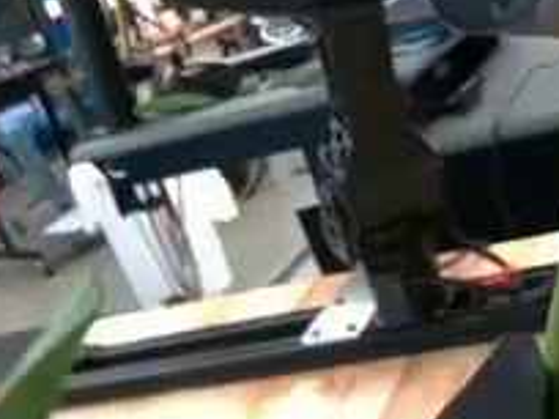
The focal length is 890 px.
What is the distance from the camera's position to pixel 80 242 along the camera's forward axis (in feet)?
15.337

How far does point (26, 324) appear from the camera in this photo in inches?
151.22

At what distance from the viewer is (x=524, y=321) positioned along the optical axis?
2.008ft

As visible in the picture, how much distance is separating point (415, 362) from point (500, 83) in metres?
0.544

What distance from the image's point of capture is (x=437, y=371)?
617 mm

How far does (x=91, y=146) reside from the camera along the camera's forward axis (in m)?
1.188

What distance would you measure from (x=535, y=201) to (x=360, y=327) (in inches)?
12.17

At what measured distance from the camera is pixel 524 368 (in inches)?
3.58

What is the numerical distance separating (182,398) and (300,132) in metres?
0.378

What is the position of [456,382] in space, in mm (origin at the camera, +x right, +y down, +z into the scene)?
(120, 118, 595)

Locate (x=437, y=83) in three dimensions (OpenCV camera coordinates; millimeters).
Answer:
(185, -148, 1028)

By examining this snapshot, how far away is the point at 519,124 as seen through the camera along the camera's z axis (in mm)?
891

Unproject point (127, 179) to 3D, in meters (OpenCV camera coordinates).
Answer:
(-0.183, -0.038, 1.182)

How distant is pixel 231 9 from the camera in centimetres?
16.0

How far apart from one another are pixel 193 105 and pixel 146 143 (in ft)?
0.262

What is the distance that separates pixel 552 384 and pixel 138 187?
1148 mm

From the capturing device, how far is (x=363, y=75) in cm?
57.6
